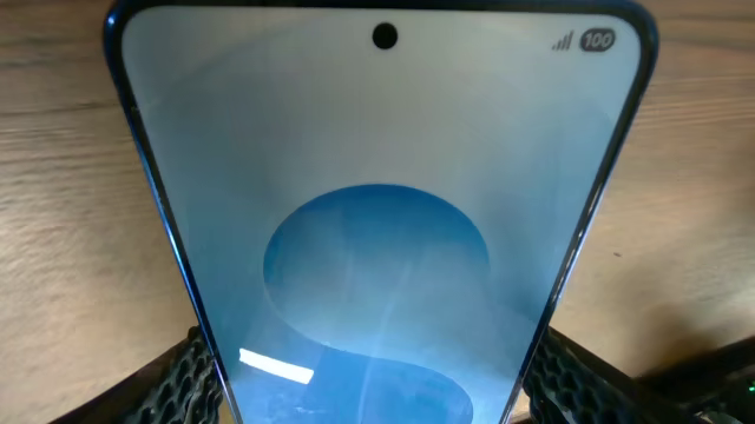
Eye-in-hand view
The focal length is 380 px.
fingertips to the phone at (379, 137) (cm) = 5.7
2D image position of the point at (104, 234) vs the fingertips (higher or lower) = higher
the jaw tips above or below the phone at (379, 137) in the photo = below
